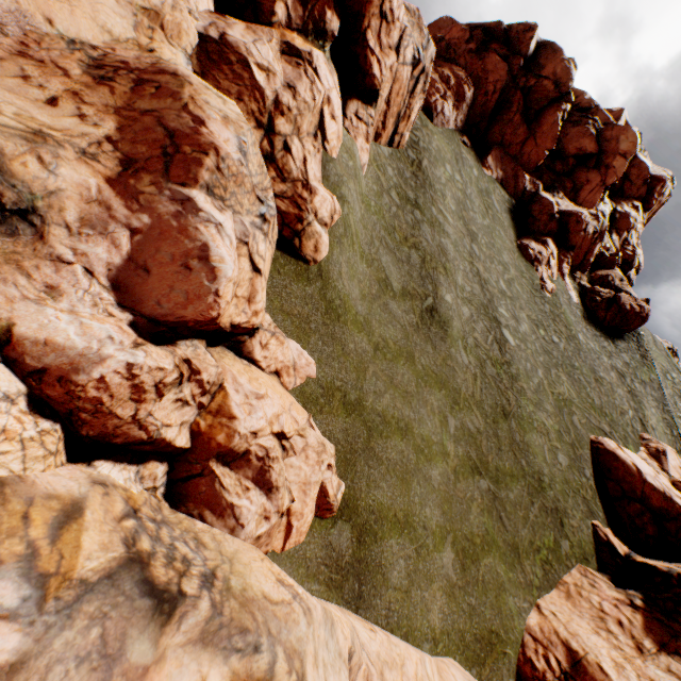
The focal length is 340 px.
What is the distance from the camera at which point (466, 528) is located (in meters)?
15.3

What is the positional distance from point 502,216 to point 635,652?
104 ft

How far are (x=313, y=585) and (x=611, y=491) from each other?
76.3 ft

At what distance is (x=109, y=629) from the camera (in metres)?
4.34

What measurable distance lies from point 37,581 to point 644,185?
74.1 metres

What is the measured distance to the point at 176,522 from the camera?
7180 mm

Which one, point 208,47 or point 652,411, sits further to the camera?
point 652,411

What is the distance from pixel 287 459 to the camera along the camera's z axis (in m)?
10.0

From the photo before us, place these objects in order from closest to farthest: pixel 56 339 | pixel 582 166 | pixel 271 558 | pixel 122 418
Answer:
pixel 56 339 → pixel 122 418 → pixel 271 558 → pixel 582 166

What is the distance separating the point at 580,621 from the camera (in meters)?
15.1

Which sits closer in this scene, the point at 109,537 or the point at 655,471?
the point at 109,537

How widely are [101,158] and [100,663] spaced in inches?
316

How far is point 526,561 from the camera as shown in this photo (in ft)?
54.3

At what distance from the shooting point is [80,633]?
4027mm

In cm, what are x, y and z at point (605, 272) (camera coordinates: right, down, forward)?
(3155, -803, 4047)

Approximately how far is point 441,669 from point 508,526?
821 centimetres

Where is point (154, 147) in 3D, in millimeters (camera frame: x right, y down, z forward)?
(-3830, -3984, 7023)

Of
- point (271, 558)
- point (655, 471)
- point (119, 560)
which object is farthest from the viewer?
point (655, 471)

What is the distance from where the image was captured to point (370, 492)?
40.0 feet

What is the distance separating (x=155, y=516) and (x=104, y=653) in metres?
2.85

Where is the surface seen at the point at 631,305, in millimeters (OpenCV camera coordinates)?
(31169, -3704, 36469)

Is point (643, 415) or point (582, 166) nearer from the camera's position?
point (643, 415)

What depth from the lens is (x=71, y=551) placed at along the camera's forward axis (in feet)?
15.1
